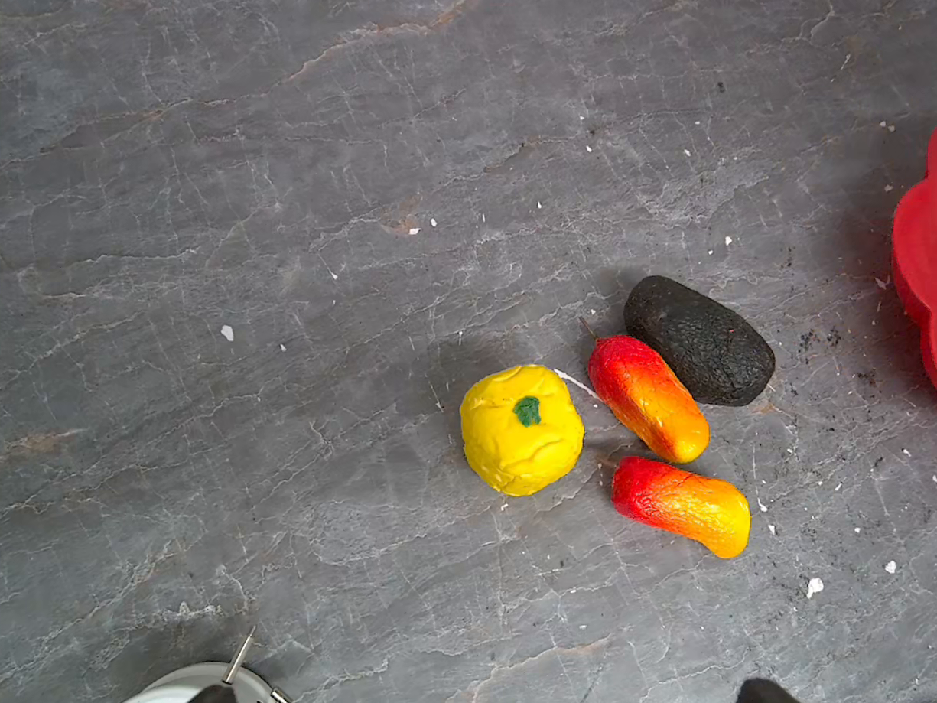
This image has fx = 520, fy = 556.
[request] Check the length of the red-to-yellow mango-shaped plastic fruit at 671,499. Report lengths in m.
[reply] Around 0.078 meters.
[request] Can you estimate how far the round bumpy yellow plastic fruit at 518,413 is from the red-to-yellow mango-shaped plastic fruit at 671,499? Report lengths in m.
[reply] Around 0.096 meters.
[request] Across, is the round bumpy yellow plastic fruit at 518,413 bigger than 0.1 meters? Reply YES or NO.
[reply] NO.
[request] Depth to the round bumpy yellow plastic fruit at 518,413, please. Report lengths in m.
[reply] Around 0.249 meters.
